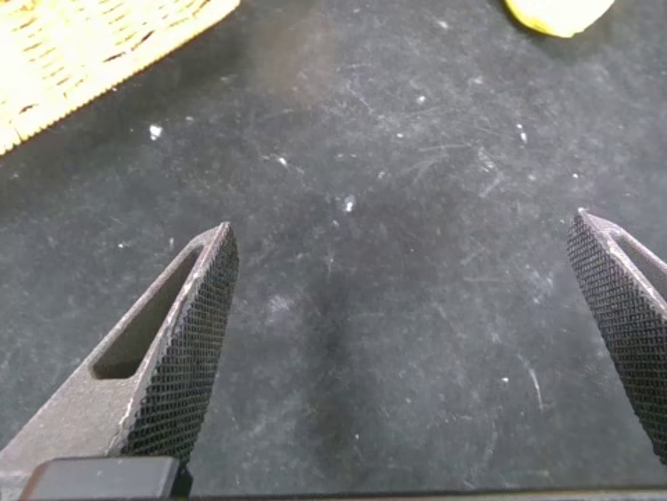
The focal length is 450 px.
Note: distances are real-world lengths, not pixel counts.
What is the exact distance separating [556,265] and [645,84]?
13.3 cm

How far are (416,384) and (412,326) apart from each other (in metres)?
0.024

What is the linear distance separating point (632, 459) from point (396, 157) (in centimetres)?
16.9

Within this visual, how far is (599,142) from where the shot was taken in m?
0.228

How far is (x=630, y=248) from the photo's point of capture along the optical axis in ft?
0.309

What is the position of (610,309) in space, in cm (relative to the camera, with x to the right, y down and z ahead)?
(6.2, 1.3, 9.6)

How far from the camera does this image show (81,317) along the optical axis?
0.580 ft

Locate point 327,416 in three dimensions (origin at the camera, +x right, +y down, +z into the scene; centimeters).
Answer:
(-0.2, 6.5, 17.6)

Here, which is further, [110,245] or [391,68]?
[391,68]

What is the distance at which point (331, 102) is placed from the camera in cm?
21.6

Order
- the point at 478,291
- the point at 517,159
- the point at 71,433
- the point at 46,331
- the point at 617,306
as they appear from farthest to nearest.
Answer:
the point at 517,159, the point at 478,291, the point at 46,331, the point at 617,306, the point at 71,433

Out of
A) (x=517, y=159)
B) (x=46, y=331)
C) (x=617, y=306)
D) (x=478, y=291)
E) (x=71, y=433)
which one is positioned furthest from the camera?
(x=517, y=159)

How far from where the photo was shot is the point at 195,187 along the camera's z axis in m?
0.196

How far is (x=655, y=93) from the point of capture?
24.3 centimetres

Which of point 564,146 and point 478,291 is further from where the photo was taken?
point 564,146

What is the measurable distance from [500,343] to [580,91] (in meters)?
0.150

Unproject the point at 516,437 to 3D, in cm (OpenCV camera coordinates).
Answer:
(7.6, 7.8, 18.1)

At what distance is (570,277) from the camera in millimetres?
204

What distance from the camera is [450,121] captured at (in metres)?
0.221

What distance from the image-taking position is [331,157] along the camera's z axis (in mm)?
208

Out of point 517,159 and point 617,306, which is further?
point 517,159

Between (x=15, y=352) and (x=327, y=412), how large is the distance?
116 millimetres

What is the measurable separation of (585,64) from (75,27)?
0.249 m
